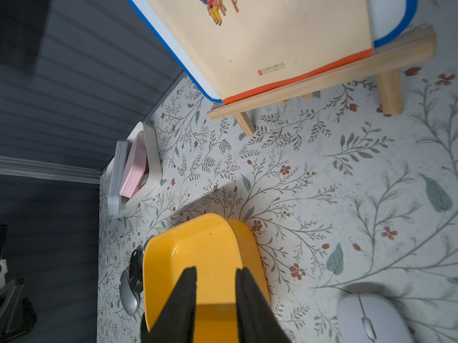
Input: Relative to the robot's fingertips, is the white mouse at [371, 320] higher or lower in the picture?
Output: lower
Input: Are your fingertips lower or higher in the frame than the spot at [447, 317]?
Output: higher
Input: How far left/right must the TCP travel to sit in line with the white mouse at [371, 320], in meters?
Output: right by 0.148 meters
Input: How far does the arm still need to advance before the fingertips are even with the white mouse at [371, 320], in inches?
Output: 1.7 inches
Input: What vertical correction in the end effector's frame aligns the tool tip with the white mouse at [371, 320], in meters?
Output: down by 0.118 meters
